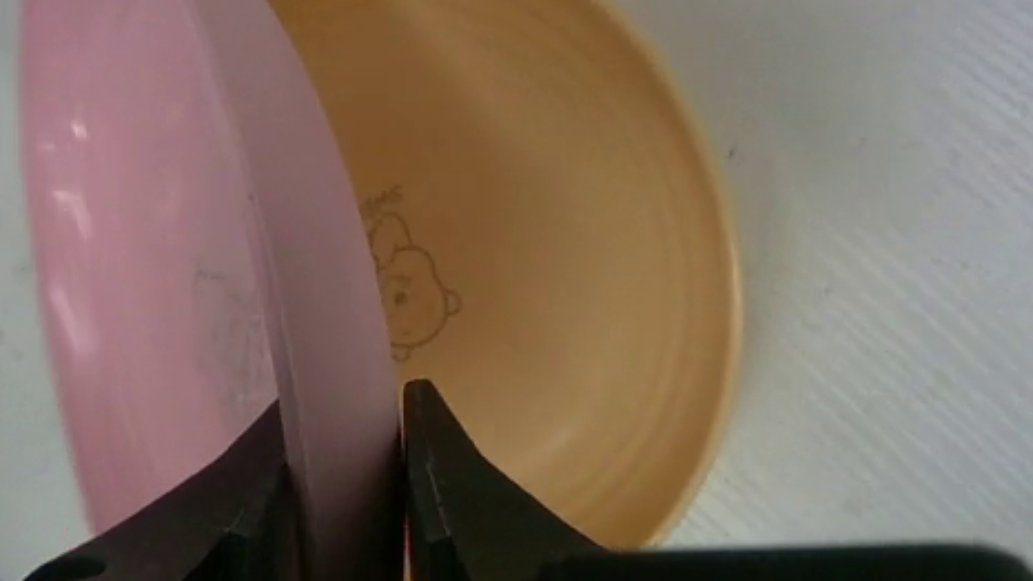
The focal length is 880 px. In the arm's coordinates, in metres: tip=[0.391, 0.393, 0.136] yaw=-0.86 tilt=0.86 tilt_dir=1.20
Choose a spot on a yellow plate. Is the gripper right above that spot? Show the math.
Yellow plate: at (548, 225)
Going straight down, the gripper lands at: (549, 309)
Offset right in the image ≈ 0.000 m
Offset up in the image ≈ 0.023 m
Image right, in the arm's axes = (cos(yaw), sin(yaw)) = (cos(-0.86), sin(-0.86)) = (0.652, -0.758)
Image up, in the arm's axes = (-sin(yaw), cos(yaw)) = (0.758, 0.652)
Move = offset right * image right + offset up * image up = 0.000 * (0.652, -0.758) + 0.023 * (0.758, 0.652) = (0.017, 0.015) m
Goal = tip + move = (0.391, 0.393) + (0.017, 0.015) = (0.408, 0.408) m
Length of the move = sqrt(0.017^2 + 0.015^2) = 0.023 m
Lined up (within 0.02 m)? 0.023 >= 0.02, so no
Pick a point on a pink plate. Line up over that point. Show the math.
Pink plate: at (258, 258)
Going straight down, the gripper lands at: (549, 309)
Offset right in the image ≈ 0.011 m, after correcting for the viewing angle (in raw pixels, the point is left of the landing spot)
Offset up in the image ≈ 0.029 m
Image right, in the arm's axes = (cos(yaw), sin(yaw)) = (cos(-0.86), sin(-0.86)) = (0.652, -0.758)
Image up, in the arm's axes = (-sin(yaw), cos(yaw)) = (0.758, 0.652)
Move = offset right * image right + offset up * image up = 0.011 * (0.652, -0.758) + 0.029 * (0.758, 0.652) = (0.029, 0.011) m
Goal = tip + move = (0.391, 0.393) + (0.029, 0.011) = (0.420, 0.404) m
Length of the move = sqrt(0.029^2 + 0.011^2) = 0.031 m
Lined up before moving (within 0.02 m)? 0.031 >= 0.02, so no
